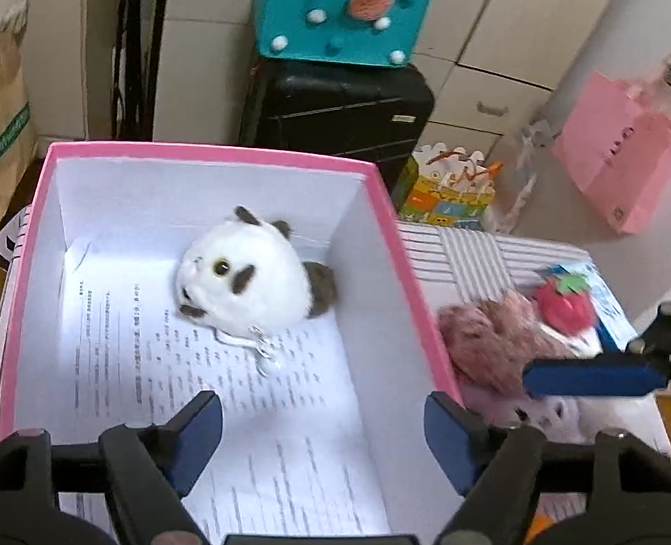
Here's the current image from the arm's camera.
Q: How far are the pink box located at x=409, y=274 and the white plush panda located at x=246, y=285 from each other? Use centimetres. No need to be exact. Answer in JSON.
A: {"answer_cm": 9}
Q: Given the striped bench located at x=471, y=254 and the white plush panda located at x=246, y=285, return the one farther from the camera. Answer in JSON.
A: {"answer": "striped bench"}
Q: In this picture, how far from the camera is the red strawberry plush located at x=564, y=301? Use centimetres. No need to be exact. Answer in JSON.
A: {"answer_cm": 38}
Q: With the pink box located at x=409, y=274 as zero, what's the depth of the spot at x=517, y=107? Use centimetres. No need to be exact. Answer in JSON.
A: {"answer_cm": 96}
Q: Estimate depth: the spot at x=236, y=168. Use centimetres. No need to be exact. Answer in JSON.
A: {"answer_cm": 28}
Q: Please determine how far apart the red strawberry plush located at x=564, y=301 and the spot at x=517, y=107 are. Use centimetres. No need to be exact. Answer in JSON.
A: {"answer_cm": 101}
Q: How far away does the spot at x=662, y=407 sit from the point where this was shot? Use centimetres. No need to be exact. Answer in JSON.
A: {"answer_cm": 133}
